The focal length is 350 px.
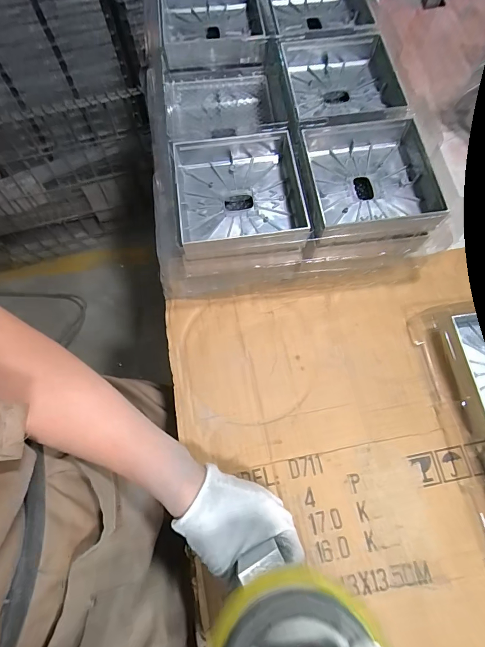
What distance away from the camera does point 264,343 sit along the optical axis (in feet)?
1.444

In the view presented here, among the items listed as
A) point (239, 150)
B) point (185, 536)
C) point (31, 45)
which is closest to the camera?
point (185, 536)

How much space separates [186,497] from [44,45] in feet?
3.737

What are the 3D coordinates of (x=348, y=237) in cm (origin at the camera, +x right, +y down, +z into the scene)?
(11.9, -9.6, 39.5)

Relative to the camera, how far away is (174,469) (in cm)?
29.8

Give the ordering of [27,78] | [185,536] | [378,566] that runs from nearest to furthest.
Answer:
1. [185,536]
2. [378,566]
3. [27,78]

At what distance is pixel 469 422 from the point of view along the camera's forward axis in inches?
15.91

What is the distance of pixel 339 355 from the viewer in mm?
435

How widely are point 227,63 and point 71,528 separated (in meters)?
0.598

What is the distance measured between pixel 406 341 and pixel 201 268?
0.270 meters

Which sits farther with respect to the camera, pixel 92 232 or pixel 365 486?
pixel 92 232

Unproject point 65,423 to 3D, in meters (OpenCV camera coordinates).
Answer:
(-0.142, 0.080, 0.283)

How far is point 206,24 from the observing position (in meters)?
0.546

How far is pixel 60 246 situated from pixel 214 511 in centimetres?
123.0

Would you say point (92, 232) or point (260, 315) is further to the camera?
point (92, 232)

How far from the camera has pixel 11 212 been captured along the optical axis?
1079 millimetres

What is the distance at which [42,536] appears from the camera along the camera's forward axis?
0.932ft

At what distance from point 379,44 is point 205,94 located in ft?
0.832

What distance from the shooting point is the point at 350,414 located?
0.413 metres

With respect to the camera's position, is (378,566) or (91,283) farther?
(91,283)

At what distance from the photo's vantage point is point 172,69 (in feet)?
1.634

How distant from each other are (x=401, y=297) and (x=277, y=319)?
16.8 centimetres

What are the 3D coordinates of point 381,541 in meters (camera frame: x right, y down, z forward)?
(0.145, 0.227, 0.368)
